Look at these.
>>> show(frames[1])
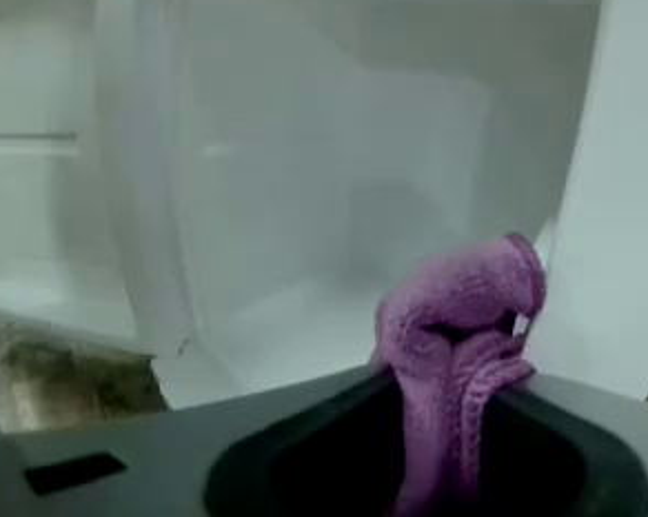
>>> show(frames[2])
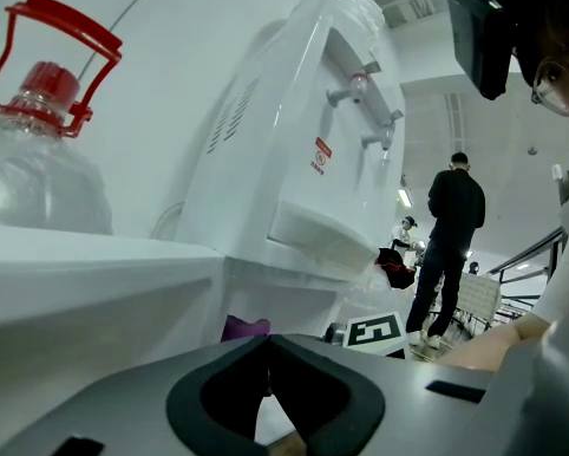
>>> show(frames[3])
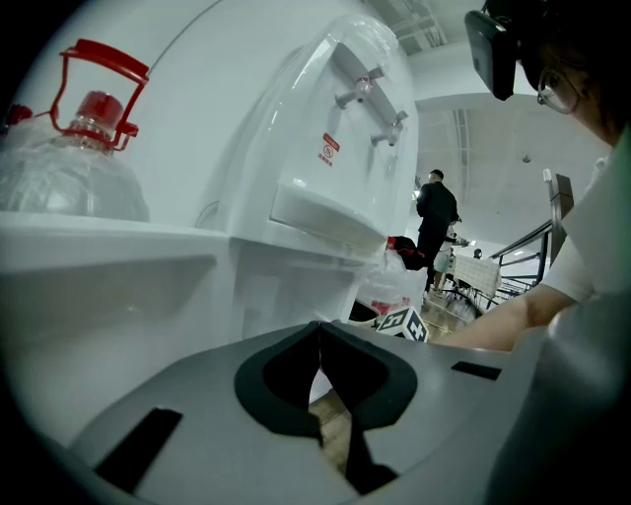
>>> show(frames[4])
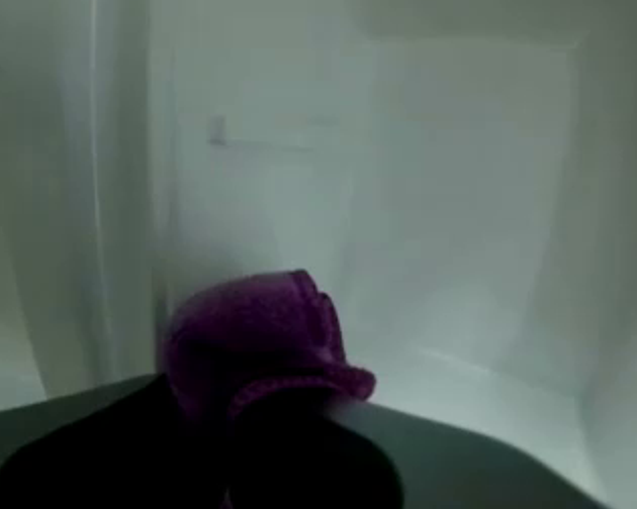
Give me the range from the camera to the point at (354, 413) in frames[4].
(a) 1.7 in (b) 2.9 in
(b) 2.9 in
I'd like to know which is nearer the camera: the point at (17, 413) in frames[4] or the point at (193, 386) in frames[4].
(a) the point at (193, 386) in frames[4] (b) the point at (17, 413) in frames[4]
(b) the point at (17, 413) in frames[4]
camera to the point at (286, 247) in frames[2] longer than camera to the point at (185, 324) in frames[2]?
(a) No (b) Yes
(b) Yes
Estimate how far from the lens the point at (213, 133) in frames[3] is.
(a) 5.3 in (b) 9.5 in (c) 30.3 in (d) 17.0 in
(b) 9.5 in
